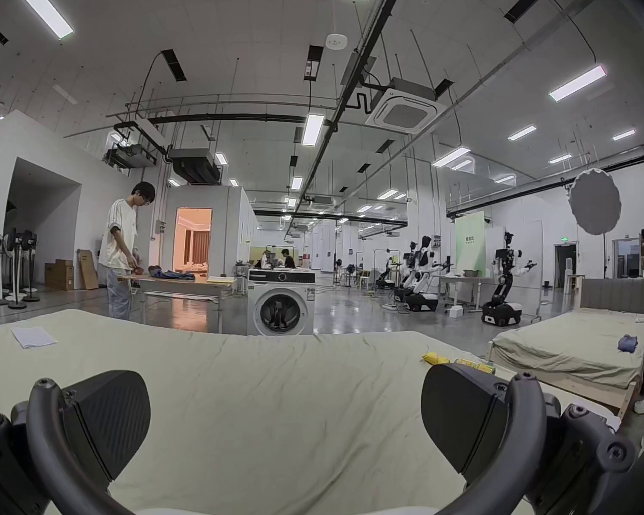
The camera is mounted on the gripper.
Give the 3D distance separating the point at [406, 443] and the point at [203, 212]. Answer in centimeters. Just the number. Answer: 756.0
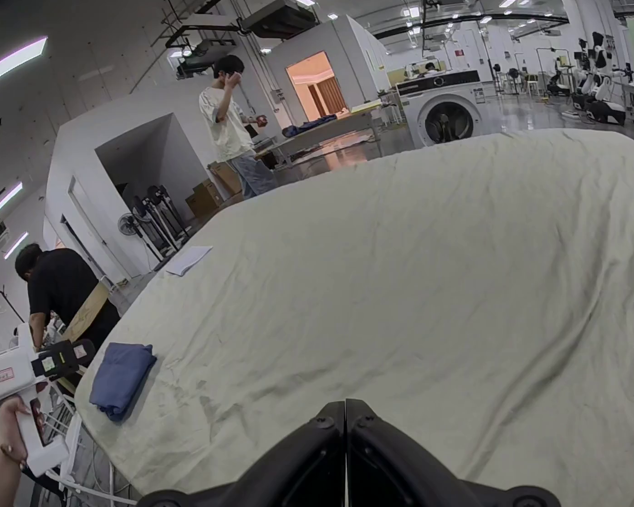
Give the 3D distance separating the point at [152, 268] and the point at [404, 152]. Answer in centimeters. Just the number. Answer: 442.9
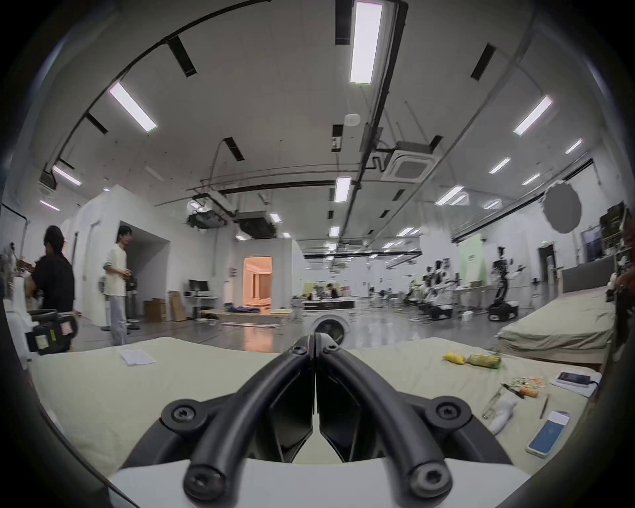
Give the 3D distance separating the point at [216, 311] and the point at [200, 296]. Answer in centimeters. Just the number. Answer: 426.5
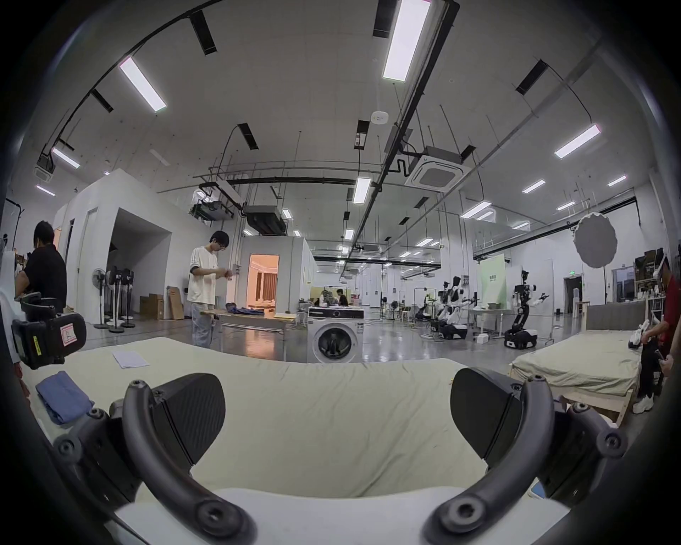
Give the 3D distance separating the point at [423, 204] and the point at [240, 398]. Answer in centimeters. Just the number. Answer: 949.0
